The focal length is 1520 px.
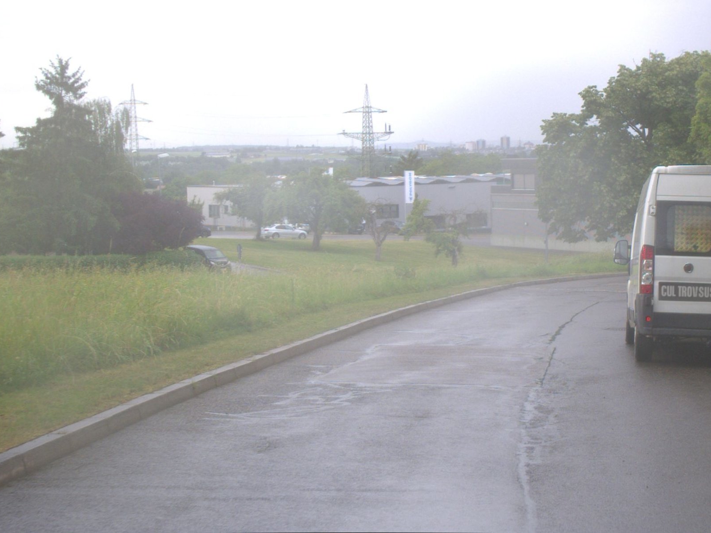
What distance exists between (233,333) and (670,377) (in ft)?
20.8

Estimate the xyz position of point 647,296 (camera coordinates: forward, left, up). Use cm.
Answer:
(1892, -362, -37)

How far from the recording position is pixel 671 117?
63997 millimetres

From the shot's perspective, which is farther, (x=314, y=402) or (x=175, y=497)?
(x=314, y=402)

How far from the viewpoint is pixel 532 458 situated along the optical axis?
35.1 ft

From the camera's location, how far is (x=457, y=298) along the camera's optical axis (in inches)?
1358

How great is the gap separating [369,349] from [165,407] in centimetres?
823

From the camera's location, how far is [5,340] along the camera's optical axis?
14.8 metres

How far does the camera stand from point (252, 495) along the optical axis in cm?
918

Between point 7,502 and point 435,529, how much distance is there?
2.58 meters

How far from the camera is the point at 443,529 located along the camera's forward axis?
8200 millimetres

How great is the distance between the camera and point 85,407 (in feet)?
40.8

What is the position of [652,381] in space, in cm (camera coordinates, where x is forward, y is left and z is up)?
(1690, -329, -127)

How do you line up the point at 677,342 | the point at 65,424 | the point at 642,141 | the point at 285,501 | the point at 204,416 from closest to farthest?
the point at 285,501 < the point at 65,424 < the point at 204,416 < the point at 677,342 < the point at 642,141

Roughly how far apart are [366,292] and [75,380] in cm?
1775

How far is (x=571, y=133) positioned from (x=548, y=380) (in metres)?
49.5

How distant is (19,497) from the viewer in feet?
29.8

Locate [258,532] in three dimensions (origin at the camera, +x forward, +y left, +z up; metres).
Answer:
(8.06, 0.51, -1.40)

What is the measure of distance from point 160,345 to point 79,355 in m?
2.40

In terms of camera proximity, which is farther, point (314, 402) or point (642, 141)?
point (642, 141)

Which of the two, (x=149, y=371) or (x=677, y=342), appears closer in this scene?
(x=149, y=371)

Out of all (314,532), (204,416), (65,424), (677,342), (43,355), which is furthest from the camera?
(677,342)

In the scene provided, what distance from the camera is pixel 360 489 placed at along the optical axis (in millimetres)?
9454
